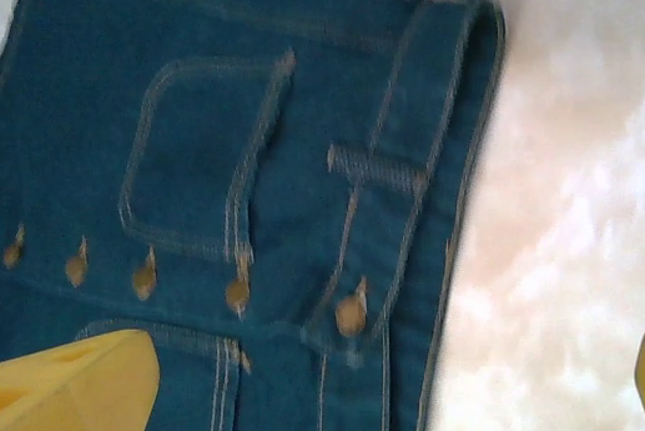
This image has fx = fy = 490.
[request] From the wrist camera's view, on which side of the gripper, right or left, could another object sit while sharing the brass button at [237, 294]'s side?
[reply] left
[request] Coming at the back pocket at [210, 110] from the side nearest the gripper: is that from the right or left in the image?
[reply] right
